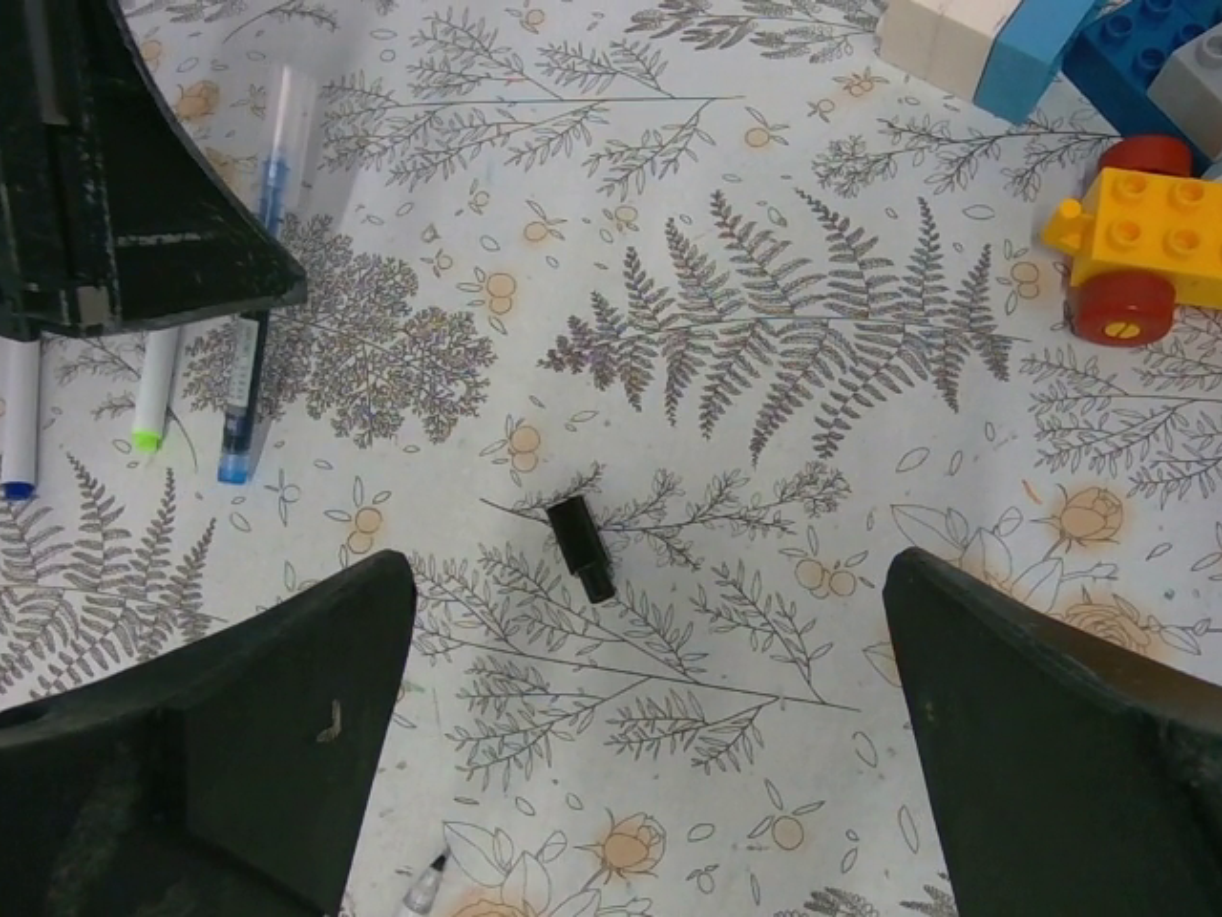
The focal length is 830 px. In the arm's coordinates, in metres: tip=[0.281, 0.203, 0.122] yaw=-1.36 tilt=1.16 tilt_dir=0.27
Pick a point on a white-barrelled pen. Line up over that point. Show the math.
White-barrelled pen: at (21, 392)
Where the gripper would land: (703, 626)
Gap right in the picture ~ -0.258 m
Gap up in the picture ~ 0.091 m
Picture right, in the arm's axes = (cos(yaw), sin(yaw)) = (cos(-1.36), sin(-1.36)) = (0.209, -0.978)
Picture up, in the arm's axes = (-sin(yaw), cos(yaw)) = (0.978, 0.209)
Move = gap right * picture right + gap up * picture up = -0.258 * (0.209, -0.978) + 0.091 * (0.978, 0.209) = (0.035, 0.271) m
Goal = tip + move = (0.281, 0.203) + (0.035, 0.271) = (0.316, 0.474) m
Length of the move = sqrt(0.035**2 + 0.271**2) = 0.273 m
Lined up before moving (within 0.02 m)? 0.273 >= 0.02, so no
